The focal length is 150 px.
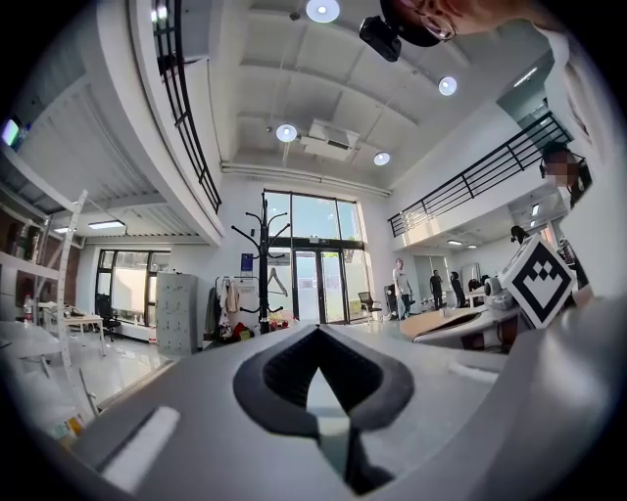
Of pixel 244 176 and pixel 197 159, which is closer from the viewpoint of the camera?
pixel 197 159

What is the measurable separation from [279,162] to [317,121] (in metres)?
1.716

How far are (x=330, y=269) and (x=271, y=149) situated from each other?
419.0cm

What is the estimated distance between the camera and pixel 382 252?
4.627 meters

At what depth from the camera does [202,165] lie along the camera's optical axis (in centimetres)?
222.4

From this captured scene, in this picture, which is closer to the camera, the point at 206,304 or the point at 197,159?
the point at 197,159

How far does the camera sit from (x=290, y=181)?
4282 millimetres

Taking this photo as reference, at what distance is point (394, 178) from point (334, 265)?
150.04 inches

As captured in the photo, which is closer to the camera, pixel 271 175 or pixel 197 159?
pixel 197 159

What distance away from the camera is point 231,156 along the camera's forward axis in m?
3.483

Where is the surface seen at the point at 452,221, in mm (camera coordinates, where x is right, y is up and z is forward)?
(3488, 734, 2938)

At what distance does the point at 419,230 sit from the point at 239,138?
19.644ft

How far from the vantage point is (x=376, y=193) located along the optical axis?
499.5cm

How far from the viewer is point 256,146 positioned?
3840 mm

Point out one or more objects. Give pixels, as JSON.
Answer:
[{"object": "hanger", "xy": [281, 286]}]

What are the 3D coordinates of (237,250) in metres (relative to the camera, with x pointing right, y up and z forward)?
(-1.843, -0.016, 3.278)

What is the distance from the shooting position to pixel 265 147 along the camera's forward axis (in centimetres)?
393.0

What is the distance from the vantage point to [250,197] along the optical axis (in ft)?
12.391
